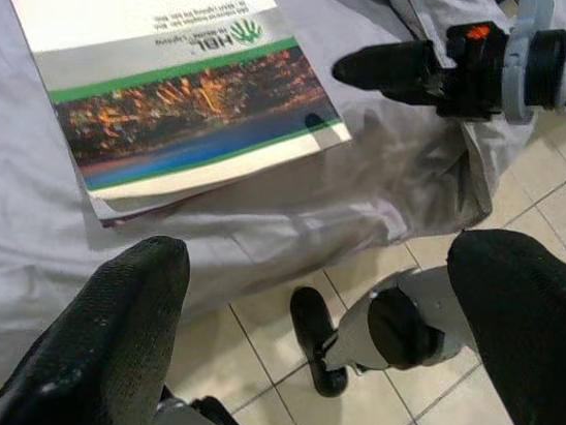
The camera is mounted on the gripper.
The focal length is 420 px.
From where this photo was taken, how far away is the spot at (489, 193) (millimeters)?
477 millimeters

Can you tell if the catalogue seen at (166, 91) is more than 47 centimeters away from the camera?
Nope

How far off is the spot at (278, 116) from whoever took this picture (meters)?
0.323 meters

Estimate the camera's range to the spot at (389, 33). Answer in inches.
14.9 inches

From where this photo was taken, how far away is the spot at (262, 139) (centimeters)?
31.6 centimeters

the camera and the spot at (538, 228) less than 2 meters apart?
Yep

